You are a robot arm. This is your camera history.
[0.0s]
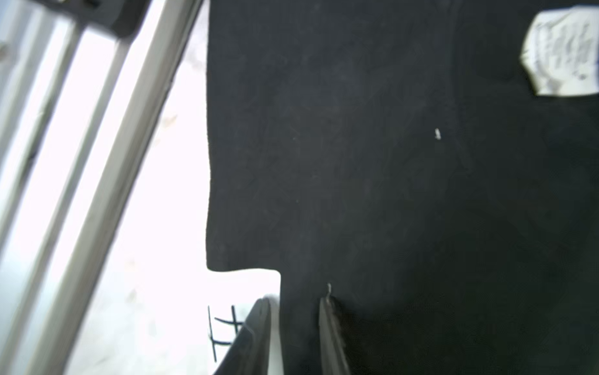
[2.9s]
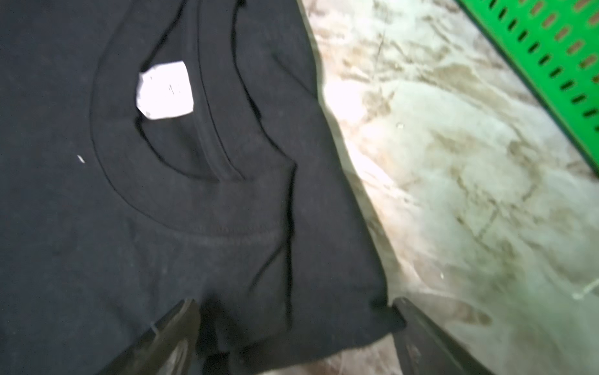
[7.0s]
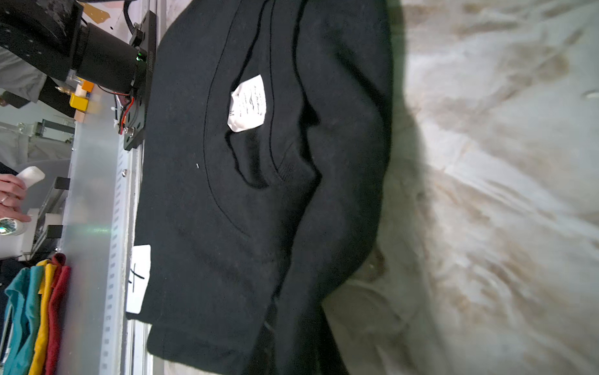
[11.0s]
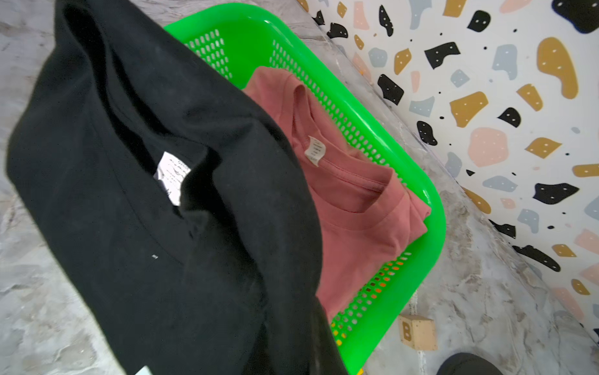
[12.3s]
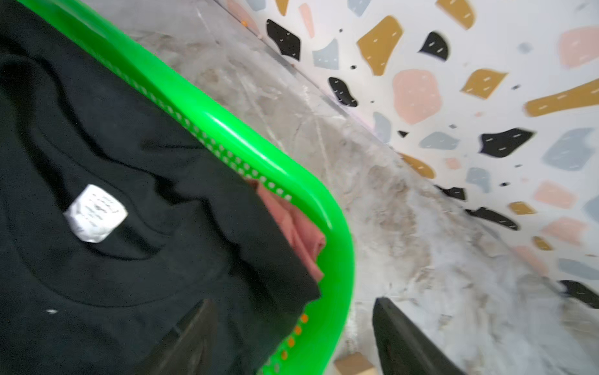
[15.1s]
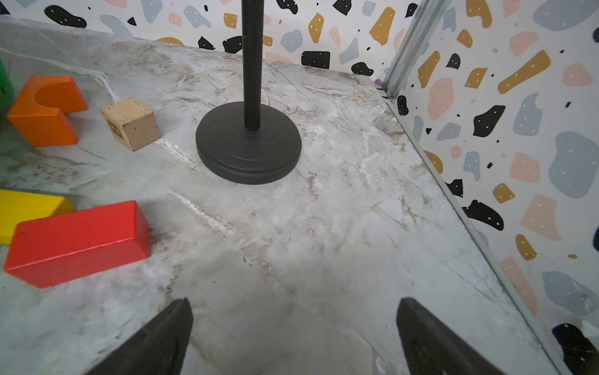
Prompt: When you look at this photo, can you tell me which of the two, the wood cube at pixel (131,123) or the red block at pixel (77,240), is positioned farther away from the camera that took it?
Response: The wood cube.

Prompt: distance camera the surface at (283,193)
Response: 211 millimeters.

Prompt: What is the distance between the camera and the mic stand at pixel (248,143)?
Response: 212 millimeters.

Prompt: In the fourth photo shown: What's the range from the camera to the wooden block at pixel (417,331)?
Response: 262 millimeters.

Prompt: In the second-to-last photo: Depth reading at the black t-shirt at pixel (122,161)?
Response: 136 millimeters.

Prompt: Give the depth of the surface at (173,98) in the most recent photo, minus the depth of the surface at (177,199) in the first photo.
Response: 153 millimeters.

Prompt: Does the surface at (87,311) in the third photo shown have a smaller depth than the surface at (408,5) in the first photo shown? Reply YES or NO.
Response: NO.

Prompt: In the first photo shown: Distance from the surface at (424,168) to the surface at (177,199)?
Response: 118 millimeters.

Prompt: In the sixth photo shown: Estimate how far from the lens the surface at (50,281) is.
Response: 127 millimeters.

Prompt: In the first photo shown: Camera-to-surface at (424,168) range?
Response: 97 millimeters.

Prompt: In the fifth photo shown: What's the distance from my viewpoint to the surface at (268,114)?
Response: 259 millimeters.

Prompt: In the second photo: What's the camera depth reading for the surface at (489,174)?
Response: 116 millimeters.

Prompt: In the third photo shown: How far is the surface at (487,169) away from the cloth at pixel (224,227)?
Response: 120 millimeters.

